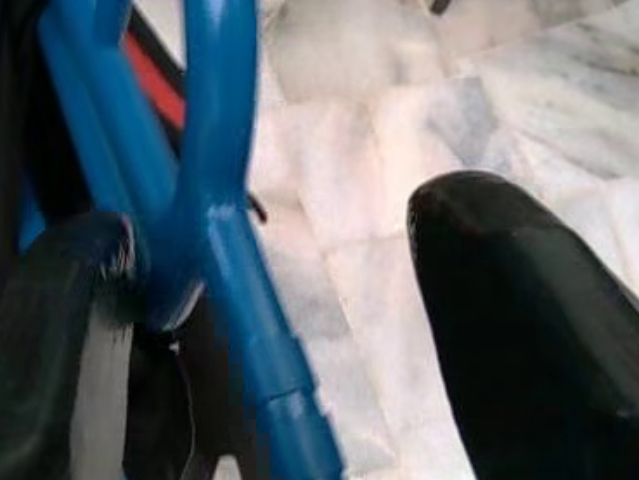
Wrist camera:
**Can you tell me whether the point at <480, 146> or the point at <503, 212> is closer to the camera?
A) the point at <480, 146>
B) the point at <503, 212>**
B

**What's the depth of the point at <487, 291> in this frame?
A) 7.6 cm
B) 3.9 cm
C) 15.0 cm**
A

**what depth is the point at <458, 198> at
A) 17.1 cm
B) 65.7 cm
C) 8.7 cm
D) 33.5 cm**
C

